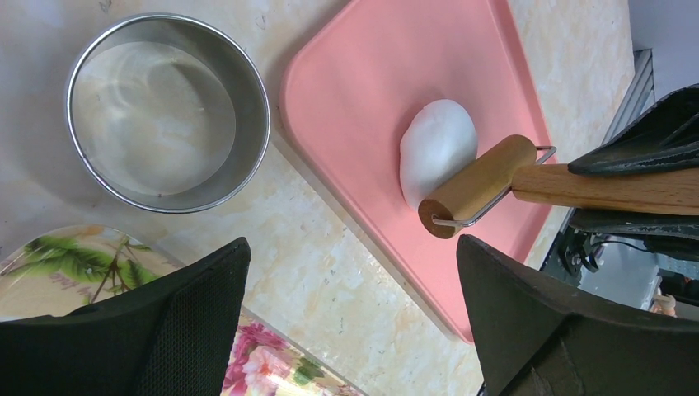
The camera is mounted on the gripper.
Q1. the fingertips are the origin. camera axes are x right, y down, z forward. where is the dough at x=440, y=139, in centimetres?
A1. 5.4, -5.6, 7.6

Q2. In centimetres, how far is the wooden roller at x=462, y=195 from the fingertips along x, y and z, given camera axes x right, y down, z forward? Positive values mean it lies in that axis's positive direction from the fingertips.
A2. 6.5, -2.1, 6.8

